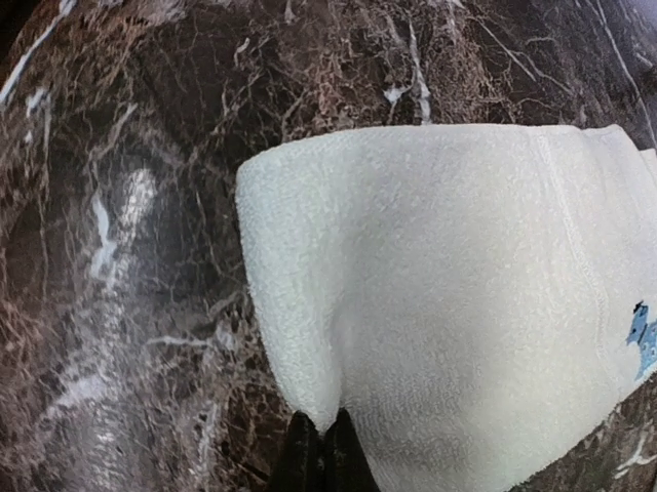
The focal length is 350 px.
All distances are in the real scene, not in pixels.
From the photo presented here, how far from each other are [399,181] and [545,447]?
12.0cm

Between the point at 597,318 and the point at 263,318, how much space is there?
5.39 inches

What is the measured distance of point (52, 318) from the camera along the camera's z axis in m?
0.088

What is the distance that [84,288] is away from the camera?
3.64 inches

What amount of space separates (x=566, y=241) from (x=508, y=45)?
0.113 m

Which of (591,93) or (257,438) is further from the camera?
(591,93)

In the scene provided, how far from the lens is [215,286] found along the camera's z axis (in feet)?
0.333

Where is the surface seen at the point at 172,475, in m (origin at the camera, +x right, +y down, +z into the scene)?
(-0.046, 0.071, 0.088)

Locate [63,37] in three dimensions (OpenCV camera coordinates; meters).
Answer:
(-0.108, -0.089, 0.103)

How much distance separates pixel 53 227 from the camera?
9.3 cm

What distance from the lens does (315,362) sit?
8.5cm

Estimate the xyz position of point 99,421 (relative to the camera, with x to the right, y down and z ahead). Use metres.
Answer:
(-0.069, 0.055, 0.086)

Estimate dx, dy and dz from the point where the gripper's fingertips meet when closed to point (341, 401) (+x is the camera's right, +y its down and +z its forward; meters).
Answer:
(0.006, -0.010, -0.004)

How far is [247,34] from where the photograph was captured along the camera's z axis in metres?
0.119

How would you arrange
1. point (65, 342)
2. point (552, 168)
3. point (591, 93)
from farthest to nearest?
point (591, 93)
point (552, 168)
point (65, 342)

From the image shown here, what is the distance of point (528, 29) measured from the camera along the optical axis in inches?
6.28

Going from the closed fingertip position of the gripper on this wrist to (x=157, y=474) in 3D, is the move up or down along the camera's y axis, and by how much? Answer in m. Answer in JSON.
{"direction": "down", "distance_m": 0.020}

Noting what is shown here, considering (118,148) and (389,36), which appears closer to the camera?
(118,148)

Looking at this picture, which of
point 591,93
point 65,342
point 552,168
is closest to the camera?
point 65,342

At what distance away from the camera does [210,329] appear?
99mm

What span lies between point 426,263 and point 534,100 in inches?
4.73

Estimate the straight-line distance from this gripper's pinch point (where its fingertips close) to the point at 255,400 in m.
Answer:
0.021

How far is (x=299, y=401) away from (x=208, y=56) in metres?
0.120

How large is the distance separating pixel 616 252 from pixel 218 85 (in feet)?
0.619

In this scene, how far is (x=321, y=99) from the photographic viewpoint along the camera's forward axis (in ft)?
0.392

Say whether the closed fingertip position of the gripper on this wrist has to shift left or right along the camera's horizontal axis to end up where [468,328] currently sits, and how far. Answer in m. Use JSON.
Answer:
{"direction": "right", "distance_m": 0.046}
